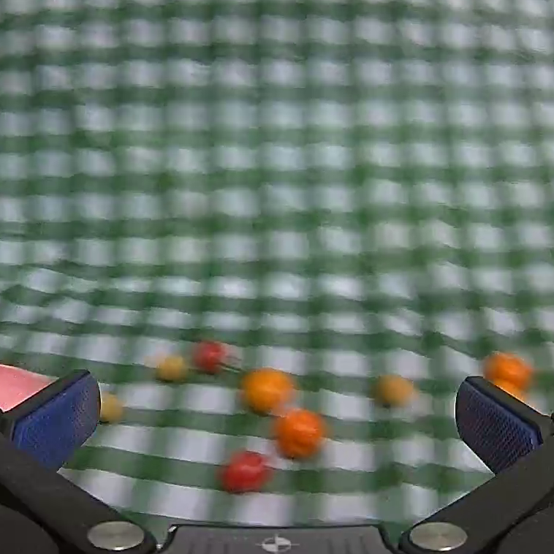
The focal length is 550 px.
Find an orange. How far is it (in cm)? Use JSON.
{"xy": [266, 387], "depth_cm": 44.9}
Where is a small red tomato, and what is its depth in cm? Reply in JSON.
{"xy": [245, 473], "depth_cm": 37.4}
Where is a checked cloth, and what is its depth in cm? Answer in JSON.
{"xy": [347, 153], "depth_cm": 67.2}
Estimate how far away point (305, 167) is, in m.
0.671
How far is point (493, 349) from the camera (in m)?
0.504
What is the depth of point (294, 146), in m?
0.678
